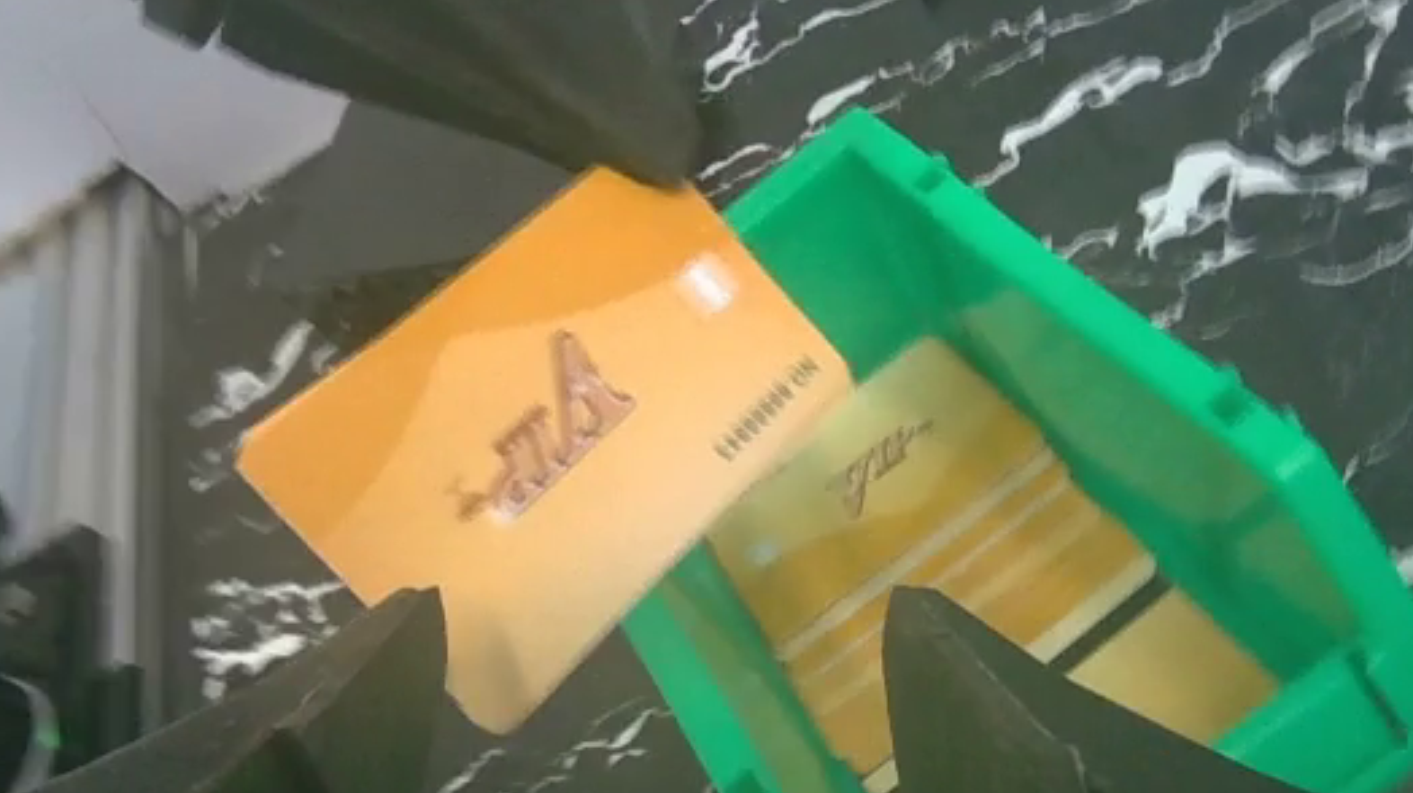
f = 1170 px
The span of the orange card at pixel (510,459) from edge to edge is 0.053 m.
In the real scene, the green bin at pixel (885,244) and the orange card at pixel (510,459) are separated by 0.165 m, point to point.
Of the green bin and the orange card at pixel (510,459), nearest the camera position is the orange card.
